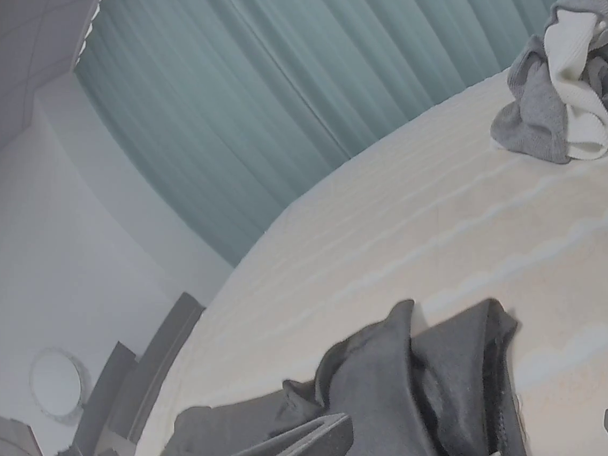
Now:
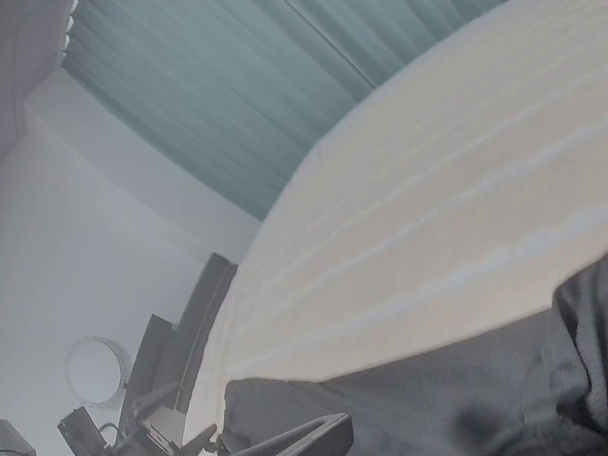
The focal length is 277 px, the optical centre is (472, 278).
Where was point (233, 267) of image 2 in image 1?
[200, 309]
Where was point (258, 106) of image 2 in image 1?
[244, 160]
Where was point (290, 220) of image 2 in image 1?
[249, 280]
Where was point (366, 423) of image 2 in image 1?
[246, 446]
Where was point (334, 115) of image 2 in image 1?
[311, 179]
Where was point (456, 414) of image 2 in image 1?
hidden
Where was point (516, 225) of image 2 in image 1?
[347, 325]
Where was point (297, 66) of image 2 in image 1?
[283, 129]
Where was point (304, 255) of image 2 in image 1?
[248, 317]
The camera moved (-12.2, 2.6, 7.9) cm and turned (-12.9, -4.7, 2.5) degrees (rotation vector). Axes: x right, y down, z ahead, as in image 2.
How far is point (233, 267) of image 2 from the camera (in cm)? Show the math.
Match in image 1: (200, 309)
Lens distortion: too large to triangulate
Depth ≈ 180.2 cm
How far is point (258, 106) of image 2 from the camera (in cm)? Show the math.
Match in image 1: (244, 160)
Lens distortion: too large to triangulate
Depth ≈ 131.5 cm
